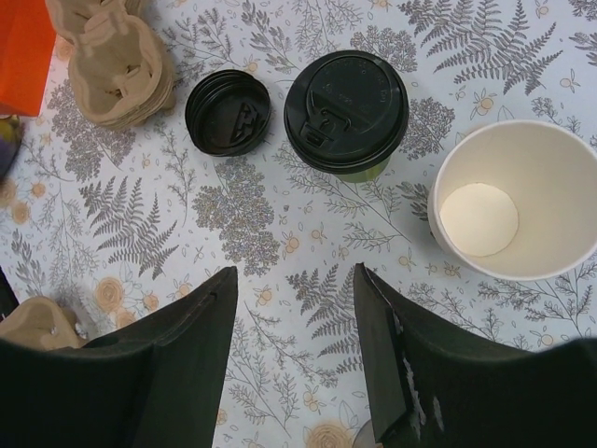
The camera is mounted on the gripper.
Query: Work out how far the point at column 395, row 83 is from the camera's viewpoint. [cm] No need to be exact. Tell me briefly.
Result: Estimated at 25 cm.
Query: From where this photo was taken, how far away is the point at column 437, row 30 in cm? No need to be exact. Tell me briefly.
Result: Approximately 36 cm.
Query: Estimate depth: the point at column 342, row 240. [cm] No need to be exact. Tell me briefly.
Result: About 36 cm.
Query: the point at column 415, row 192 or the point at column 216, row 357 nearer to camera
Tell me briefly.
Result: Pretty sure it's the point at column 216, row 357.
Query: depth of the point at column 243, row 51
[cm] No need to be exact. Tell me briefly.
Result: Depth: 41 cm.
